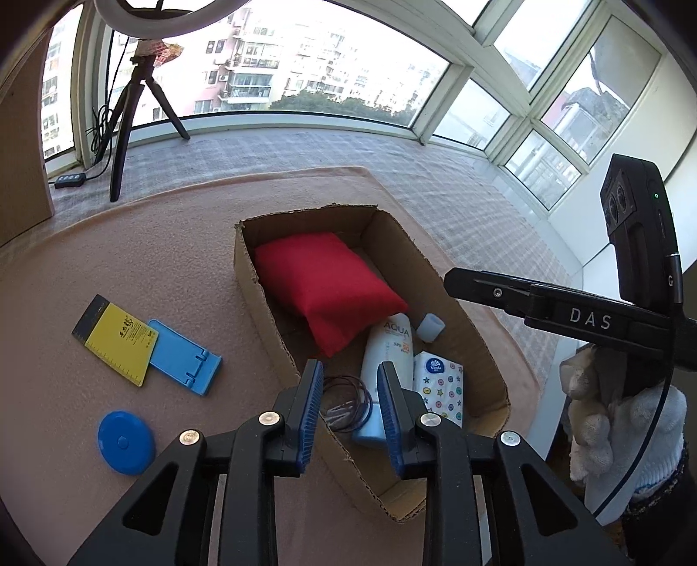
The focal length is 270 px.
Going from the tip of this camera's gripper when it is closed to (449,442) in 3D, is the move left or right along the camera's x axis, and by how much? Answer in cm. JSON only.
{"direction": "right", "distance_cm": 2.9}

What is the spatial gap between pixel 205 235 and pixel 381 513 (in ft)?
1.00

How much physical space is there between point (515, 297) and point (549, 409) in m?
0.37

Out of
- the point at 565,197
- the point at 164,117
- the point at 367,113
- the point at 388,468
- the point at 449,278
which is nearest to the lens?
the point at 449,278

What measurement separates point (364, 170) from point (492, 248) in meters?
0.32

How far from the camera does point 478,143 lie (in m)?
1.08

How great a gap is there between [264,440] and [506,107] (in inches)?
56.88

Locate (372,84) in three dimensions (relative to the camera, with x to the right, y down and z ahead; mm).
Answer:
(58, -549, 532)

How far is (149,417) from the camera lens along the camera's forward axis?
149 millimetres

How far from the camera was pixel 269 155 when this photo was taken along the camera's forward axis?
15.64 inches

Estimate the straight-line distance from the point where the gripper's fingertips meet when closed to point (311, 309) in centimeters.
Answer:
7.2

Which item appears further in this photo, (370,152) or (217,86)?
(370,152)

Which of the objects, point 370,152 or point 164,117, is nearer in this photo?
point 164,117

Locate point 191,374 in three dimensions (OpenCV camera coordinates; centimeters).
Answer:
(-12.6, 6.1, 18.0)

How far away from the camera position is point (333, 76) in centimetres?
46.3

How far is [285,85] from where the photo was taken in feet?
1.39

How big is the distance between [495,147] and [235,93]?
4.300 feet

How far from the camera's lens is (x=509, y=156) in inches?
44.75

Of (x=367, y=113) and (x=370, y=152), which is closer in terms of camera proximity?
(x=370, y=152)

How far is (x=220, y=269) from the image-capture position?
0.807ft

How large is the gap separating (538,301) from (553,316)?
1.0 centimetres

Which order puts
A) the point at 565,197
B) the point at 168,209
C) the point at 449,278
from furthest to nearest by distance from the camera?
the point at 565,197, the point at 168,209, the point at 449,278

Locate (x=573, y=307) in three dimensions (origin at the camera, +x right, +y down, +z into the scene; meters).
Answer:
(0.095, 0.004, 0.085)

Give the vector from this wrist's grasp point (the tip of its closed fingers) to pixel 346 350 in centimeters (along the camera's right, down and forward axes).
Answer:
(-0.3, 1.5, 11.7)

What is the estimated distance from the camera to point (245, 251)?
0.19 m

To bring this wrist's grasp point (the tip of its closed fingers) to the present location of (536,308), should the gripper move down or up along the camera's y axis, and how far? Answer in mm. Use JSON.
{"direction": "up", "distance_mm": 30}

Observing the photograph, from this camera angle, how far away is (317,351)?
0.24m
